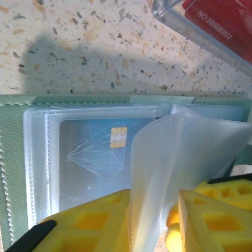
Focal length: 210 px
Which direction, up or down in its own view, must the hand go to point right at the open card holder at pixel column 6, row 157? Up.
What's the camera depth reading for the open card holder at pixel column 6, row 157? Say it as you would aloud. Eight centimetres.
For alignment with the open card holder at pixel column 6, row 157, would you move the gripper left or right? Left.
